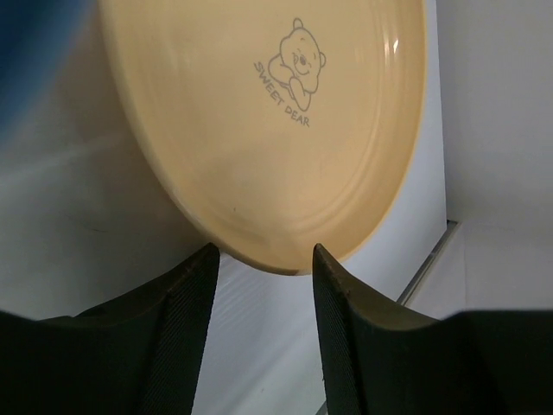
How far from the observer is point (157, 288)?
9.3cm

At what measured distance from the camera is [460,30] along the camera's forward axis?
301 mm

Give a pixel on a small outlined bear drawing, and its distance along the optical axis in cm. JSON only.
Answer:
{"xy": [300, 54], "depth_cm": 16.5}

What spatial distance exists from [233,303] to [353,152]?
0.113 meters

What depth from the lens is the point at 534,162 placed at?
31.5cm

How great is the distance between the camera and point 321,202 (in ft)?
0.617

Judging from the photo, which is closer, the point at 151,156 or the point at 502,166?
the point at 151,156

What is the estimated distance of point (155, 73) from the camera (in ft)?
0.369

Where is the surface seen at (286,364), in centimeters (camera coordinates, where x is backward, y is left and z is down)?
(-19.6, -0.6, 8.9)

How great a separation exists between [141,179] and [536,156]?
1.147ft

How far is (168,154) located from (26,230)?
0.048m

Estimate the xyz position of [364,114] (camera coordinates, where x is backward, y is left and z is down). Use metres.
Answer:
(-0.209, -0.054, -0.059)

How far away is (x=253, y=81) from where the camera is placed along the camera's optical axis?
0.145 metres

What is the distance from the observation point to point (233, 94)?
0.137 meters

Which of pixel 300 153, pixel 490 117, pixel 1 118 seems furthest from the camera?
pixel 490 117

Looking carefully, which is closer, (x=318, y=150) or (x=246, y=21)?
(x=246, y=21)

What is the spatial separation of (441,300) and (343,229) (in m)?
0.243

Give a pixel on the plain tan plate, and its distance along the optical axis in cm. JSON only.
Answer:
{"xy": [259, 164], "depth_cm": 15.3}

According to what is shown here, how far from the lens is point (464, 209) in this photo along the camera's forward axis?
38.2cm
